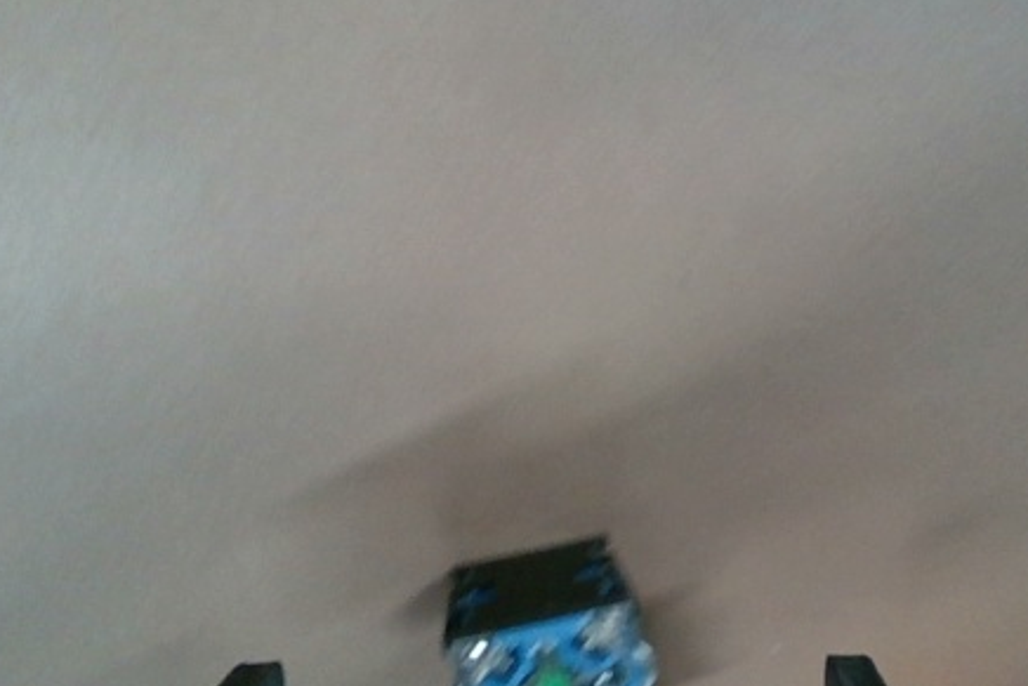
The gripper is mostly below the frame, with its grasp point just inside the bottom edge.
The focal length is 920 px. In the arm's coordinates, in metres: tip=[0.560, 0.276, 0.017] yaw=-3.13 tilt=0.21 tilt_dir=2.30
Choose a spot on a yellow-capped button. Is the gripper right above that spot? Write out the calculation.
Yellow-capped button: at (557, 684)
Spot straight below the gripper: (560, 680)
Offset right in the image ≈ -0.001 m
Offset up in the image ≈ 0.001 m
Image right, in the arm's axes = (cos(yaw), sin(yaw)) = (cos(-3.13), sin(-3.13)) = (-1.000, -0.012)
Image up, in the arm's axes = (-sin(yaw), cos(yaw)) = (0.012, -1.000)
Move = offset right × image right + offset up × image up = -0.001 × (-1.000, -0.012) + 0.001 × (0.012, -1.000) = (0.001, -0.001) m
Target = tip + move = (0.560, 0.276) + (0.001, -0.001) = (0.561, 0.275) m
Distance to move = √(0.001² + (-0.001)²) = 0.001 m
Lined up (within 0.02 m)? 0.001 < 0.02, so yes
